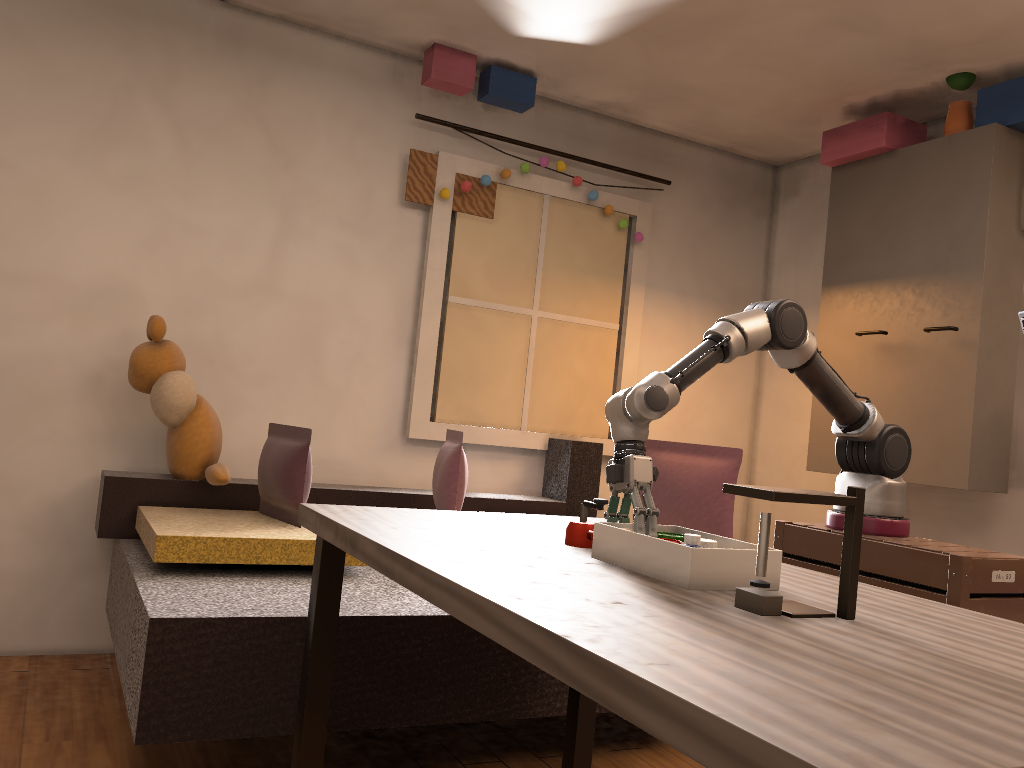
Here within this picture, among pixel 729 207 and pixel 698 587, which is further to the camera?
pixel 729 207

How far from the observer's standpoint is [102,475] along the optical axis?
3.24 m

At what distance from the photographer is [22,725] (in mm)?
2603

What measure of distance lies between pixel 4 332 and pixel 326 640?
197.1 cm

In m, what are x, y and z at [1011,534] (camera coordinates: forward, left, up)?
(3.506, -1.977, -0.596)

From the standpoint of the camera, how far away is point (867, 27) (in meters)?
3.25

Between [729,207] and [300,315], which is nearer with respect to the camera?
[300,315]

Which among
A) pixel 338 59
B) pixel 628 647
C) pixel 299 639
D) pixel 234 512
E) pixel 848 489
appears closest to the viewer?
pixel 628 647

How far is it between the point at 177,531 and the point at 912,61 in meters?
3.21

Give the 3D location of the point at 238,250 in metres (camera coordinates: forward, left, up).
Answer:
(3.599, 1.111, 0.542)

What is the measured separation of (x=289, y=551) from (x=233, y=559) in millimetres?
169

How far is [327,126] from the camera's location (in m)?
3.77

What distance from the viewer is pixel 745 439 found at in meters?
4.83

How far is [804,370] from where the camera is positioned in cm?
191.7

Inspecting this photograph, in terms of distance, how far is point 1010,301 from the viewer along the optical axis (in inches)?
134.49

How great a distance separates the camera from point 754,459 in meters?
4.83

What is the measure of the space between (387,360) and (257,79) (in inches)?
50.17

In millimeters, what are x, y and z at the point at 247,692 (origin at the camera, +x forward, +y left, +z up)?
(2208, 659, -769)

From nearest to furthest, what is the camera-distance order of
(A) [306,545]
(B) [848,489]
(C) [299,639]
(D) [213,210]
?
1. (B) [848,489]
2. (C) [299,639]
3. (A) [306,545]
4. (D) [213,210]

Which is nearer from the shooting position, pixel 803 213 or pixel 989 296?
pixel 989 296

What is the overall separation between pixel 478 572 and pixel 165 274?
8.321 feet

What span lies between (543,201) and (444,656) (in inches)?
94.07

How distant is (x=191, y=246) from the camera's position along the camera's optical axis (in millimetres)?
3517
